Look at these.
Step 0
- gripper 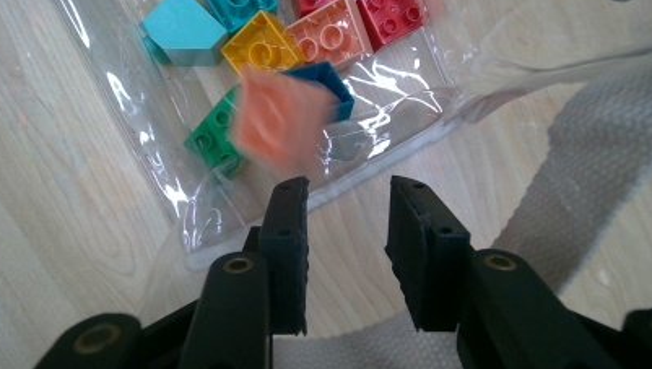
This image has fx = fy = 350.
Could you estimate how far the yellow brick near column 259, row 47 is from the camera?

approximately 18.4 cm

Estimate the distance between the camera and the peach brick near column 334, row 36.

approximately 19.3 cm

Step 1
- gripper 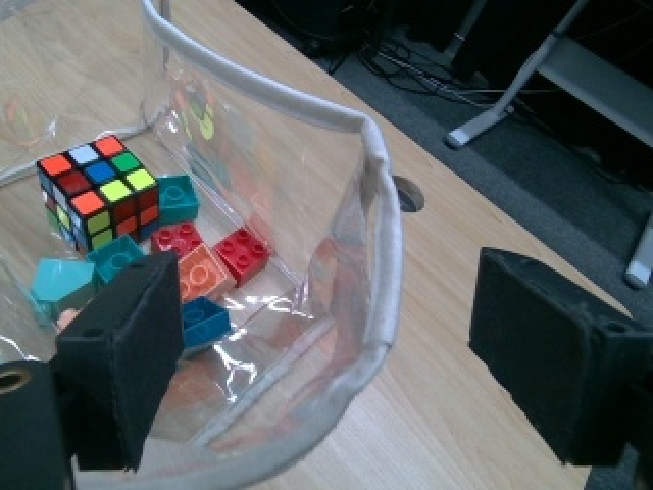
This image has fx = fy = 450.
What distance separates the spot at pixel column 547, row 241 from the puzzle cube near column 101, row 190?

approximately 158.2 cm

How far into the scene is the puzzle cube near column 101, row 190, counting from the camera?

approximately 26.8 cm

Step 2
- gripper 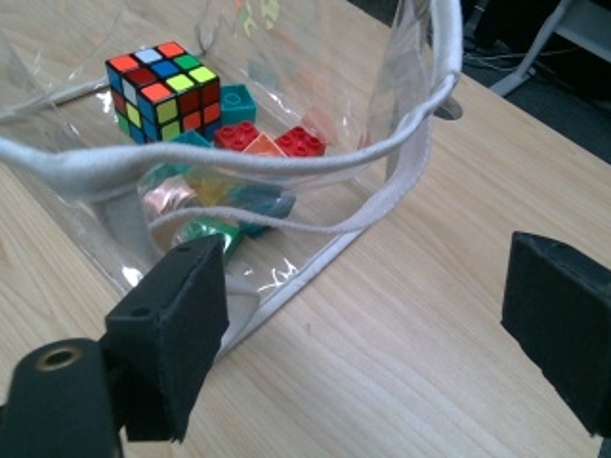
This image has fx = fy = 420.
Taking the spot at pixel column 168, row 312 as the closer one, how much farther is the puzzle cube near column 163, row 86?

approximately 21.6 cm

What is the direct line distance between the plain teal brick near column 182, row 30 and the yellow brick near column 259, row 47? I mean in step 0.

approximately 3.8 cm

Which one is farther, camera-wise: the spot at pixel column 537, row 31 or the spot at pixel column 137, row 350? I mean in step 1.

the spot at pixel column 537, row 31

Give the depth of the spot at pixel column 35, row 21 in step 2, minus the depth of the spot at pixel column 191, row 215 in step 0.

19.2 cm

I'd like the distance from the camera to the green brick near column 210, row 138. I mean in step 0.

approximately 18.5 cm

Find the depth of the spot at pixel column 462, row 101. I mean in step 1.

approximately 196.3 cm

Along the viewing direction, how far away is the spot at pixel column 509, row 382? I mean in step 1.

approximately 8.8 cm

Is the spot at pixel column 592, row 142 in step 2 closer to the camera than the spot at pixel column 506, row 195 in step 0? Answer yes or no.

no

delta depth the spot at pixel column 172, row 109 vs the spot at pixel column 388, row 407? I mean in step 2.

approximately 4.9 cm

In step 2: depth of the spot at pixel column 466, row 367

approximately 26.3 cm

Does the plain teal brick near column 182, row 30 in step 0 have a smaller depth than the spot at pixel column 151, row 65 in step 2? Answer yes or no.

yes

